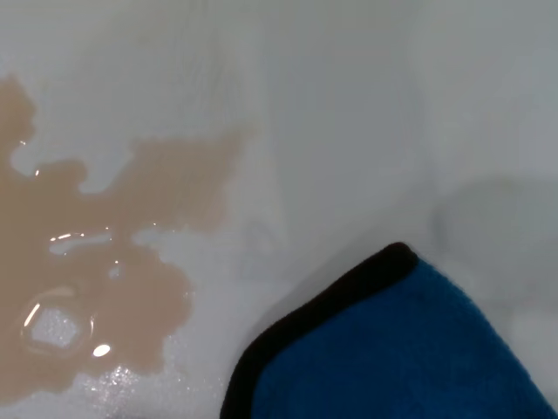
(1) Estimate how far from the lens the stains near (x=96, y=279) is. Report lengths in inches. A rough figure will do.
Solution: Approx. 7 inches.
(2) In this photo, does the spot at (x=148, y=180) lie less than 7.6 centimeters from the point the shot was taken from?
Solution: No.
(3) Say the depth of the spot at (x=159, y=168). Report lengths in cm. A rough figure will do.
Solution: Approx. 19 centimeters.
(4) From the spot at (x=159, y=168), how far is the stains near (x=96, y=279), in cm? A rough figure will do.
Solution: Approx. 4 centimeters.
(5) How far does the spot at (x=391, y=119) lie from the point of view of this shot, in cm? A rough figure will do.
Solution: Approx. 20 centimeters.
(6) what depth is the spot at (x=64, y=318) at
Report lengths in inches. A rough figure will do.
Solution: Approx. 7 inches.
